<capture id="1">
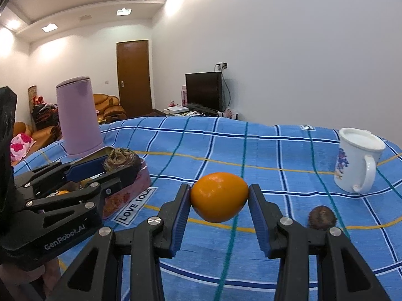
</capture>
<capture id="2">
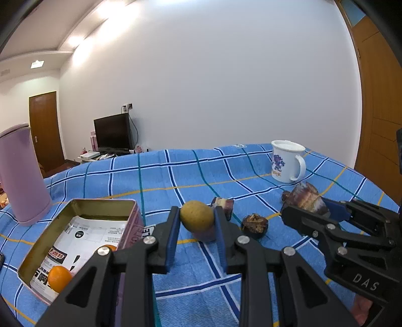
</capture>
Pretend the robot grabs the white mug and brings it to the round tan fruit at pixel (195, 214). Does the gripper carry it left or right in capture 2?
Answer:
Left
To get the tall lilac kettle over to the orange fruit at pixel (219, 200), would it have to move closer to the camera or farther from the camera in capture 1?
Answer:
Closer
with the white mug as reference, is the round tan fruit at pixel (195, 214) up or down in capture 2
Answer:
Down
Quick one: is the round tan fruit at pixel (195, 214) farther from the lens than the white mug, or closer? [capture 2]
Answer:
Closer
